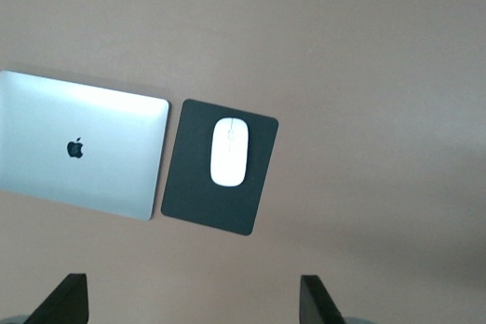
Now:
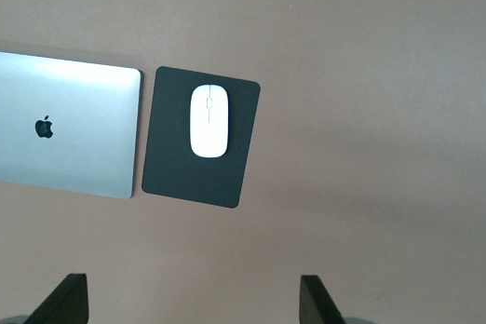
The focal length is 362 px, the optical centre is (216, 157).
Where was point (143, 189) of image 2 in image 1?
[162, 212]
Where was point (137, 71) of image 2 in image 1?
[166, 102]
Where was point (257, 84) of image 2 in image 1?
[276, 120]
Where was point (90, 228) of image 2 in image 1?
[109, 247]
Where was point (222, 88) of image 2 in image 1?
[244, 122]
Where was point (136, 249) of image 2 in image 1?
[150, 270]
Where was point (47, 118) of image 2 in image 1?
[78, 140]
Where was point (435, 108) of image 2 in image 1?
[442, 152]
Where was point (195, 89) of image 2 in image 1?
[218, 122]
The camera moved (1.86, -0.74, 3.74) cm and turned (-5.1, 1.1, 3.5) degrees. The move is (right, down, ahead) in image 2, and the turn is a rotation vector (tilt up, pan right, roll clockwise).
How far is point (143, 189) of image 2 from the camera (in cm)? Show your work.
Match in image 1: (162, 212)
Lens distortion: small
Without the rotation = (162, 212) rotated by (5.1, -1.1, -3.5) degrees = (158, 183)
Parallax in x = 158 − 143 = 15 px
Pixels from centre = 158 − 216 = -58 px
Depth = (focal length × move right − pixels from centre × move ahead) / parallax = (362 × 1.86 − (-58) × 3.74) / 15 = (673.32 − (-216.92)) / 15 = 890.24 / 15 = 59.3 cm
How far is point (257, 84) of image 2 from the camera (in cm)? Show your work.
Match in image 1: (276, 120)
Lens distortion: small
Without the rotation = (276, 120) rotated by (5.1, -1.1, -3.5) degrees = (266, 84)
Parallax in x = 266 − 257 = 9 px, too small to triangulate
Depth by eye ≈ 55.8 cm
